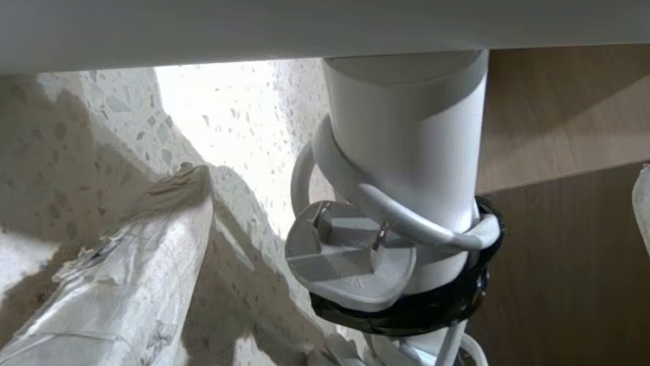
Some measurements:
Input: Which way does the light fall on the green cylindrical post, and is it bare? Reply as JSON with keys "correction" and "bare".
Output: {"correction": "the post is white, not green; its lower right side is brightly lit and its top is shaded", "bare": false}
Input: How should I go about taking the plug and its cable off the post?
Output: Hold the plug by its body and unwind the cable gently, without yanking on the cable or bending the metal contacts.
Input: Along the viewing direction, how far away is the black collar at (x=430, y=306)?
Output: Approximately 140 millimetres
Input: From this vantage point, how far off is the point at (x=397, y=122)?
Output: Approximately 102 millimetres
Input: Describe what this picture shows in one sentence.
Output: A white cylindrical post with a pale cord and plug wrapped around it and a glossy black band near its lower end, above a speckled floor and a brown wood-look surface.
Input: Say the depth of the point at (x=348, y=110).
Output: Approximately 105 millimetres
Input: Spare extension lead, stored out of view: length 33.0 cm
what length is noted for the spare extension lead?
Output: The spare extension lead is noted as 33.0 cm long.
